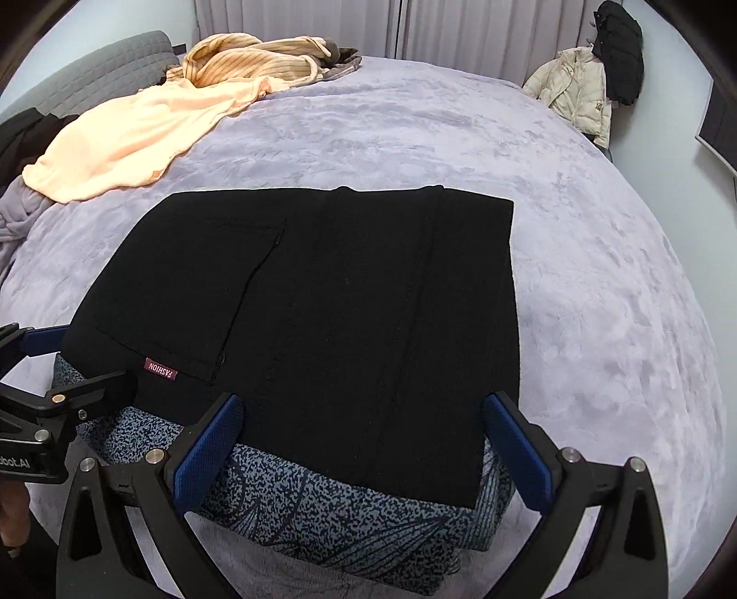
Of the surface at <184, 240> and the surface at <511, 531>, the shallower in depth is the surface at <511, 531>.
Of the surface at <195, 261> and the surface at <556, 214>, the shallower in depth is the surface at <195, 261>.
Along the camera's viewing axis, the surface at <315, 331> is 11.6 centimetres out.
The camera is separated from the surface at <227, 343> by 11.7 centimetres.
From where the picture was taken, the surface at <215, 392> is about 10.6 centimetres away.
